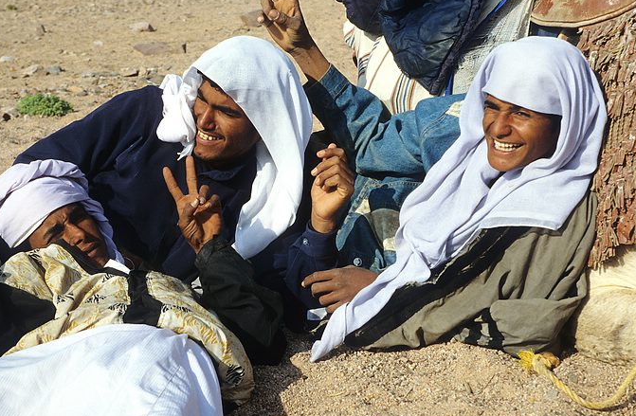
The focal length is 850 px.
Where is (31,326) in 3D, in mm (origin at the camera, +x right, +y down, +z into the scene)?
(-1056, 437, 3109)

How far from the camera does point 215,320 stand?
3.15m

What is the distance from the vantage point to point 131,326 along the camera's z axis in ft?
9.63

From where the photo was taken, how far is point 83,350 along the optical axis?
9.19 ft

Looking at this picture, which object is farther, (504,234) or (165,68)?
(165,68)

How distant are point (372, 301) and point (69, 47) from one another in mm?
7668

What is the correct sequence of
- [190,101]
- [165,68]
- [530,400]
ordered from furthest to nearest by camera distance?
1. [165,68]
2. [190,101]
3. [530,400]

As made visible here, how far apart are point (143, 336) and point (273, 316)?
0.68 metres

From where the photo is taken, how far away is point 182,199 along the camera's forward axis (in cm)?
349

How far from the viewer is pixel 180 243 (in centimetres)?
391

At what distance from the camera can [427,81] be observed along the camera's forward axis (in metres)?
4.42

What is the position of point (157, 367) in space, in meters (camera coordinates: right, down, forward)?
(-0.52, 0.52, 2.74)

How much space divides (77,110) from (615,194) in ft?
17.4

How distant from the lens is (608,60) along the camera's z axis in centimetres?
340

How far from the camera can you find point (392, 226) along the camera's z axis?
152 inches

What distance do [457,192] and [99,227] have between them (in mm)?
1545

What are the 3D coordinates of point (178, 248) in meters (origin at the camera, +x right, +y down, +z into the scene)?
(-0.64, 0.19, 3.89)

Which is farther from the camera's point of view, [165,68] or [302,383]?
[165,68]

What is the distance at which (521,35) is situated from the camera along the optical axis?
4.18 metres

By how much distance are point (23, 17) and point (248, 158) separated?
31.6ft

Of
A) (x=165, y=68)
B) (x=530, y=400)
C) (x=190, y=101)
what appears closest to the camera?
(x=530, y=400)

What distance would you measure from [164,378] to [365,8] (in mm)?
2637

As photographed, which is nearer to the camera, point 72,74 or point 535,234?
point 535,234
